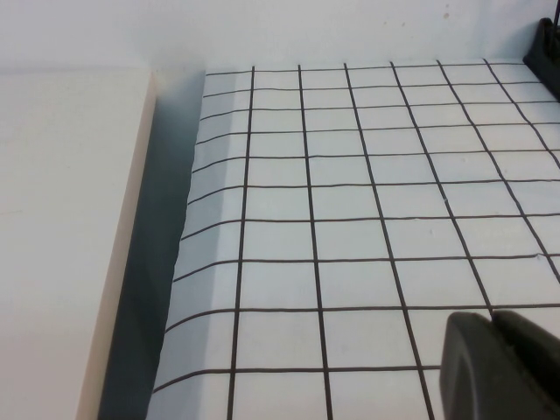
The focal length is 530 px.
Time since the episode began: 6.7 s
Estimate the camera's range to the point at (465, 345).
around 10.9 cm
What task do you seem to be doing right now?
Unclear; no object is being handled.
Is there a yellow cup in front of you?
No, I don't see a yellow cup anywhere.
If I'm looking through this camera, how far away is the cream board near (61, 219)?
around 41.8 cm
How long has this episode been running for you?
6.7 seconds
How far back from the lens is the spot near (546, 52)?
around 63.4 cm
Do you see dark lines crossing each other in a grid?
Yes, on a white background.
